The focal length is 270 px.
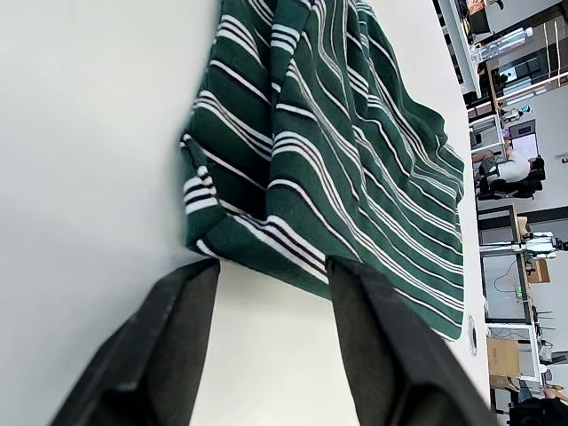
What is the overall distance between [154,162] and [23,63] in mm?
39

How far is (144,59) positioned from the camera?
9.1 centimetres

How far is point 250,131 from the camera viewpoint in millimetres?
113

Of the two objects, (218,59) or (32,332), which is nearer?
(32,332)

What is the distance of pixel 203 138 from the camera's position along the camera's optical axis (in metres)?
0.099

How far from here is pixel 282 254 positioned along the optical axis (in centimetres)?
9.8

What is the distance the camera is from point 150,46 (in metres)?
0.093

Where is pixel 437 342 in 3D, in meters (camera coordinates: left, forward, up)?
(-0.033, 0.057, -0.023)

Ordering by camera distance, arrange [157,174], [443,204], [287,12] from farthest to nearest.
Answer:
1. [443,204]
2. [287,12]
3. [157,174]

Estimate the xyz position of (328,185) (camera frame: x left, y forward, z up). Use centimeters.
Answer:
(-2.2, 12.5, 2.2)

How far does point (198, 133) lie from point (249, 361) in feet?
0.284

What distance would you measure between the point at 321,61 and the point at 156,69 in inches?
3.54

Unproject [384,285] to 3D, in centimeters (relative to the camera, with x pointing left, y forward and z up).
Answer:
(-2.7, 7.1, -1.4)

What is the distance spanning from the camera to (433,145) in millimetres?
292

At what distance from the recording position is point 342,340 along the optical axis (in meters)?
0.086

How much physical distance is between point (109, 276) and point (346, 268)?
69mm

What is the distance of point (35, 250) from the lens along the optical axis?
6.7 cm

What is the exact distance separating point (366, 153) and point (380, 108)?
4.8 cm

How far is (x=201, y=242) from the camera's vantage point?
90 millimetres

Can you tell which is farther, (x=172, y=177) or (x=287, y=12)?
(x=287, y=12)

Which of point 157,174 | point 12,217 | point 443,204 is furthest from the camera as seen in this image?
point 443,204

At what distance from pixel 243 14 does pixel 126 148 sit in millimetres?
82

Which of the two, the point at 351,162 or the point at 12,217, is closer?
the point at 12,217
